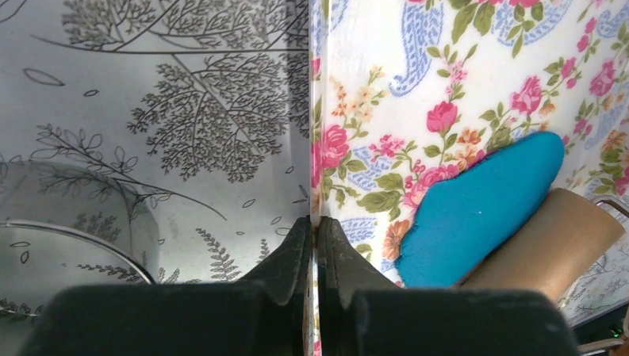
Is the spot at pixel (542, 249) at a shallower depth than the spot at pixel (21, 46)?
A. No
B. Yes
-> A
Is the spot at pixel (582, 266) at a shallower depth than the spot at pixel (444, 11)?
A. No
B. Yes
-> A
Is the spot at pixel (24, 116) at a shallower depth than the dough @ (478, 208)?
A. Yes
B. No
-> A
Is the spot at pixel (514, 274) at a shallower depth than the spot at pixel (268, 169)?
A. Yes
B. No
-> B
how far is the dough @ (478, 208) from the spot at pixel (24, 116) in real life
A. 7.6 inches
B. 4.3 inches
-> A
